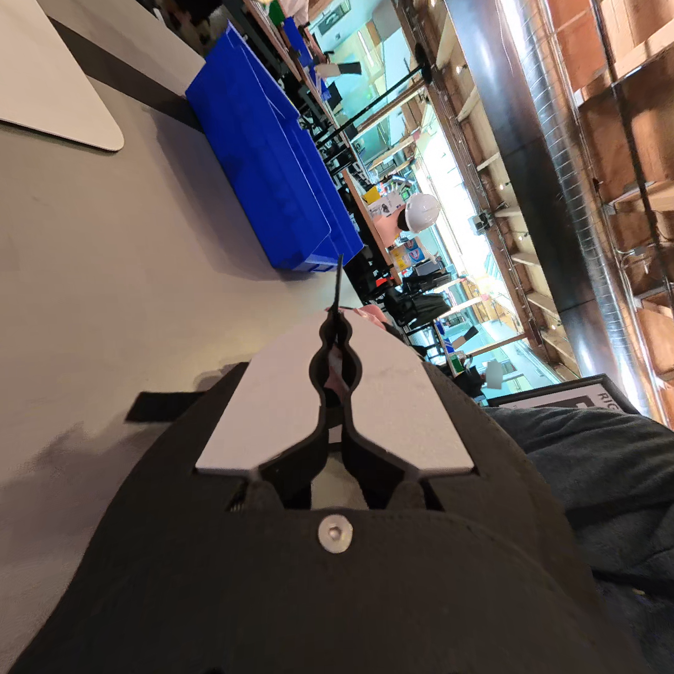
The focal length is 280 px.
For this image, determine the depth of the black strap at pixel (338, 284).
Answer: Around 14.2 cm.
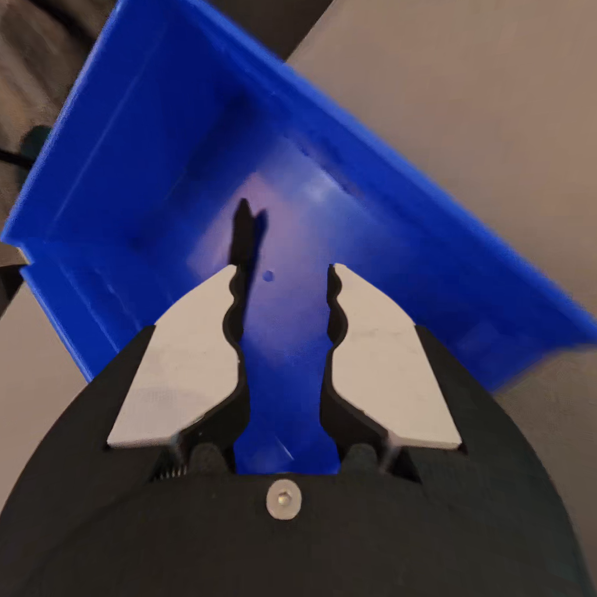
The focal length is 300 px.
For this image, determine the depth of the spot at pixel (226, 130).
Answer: Around 25.7 cm.
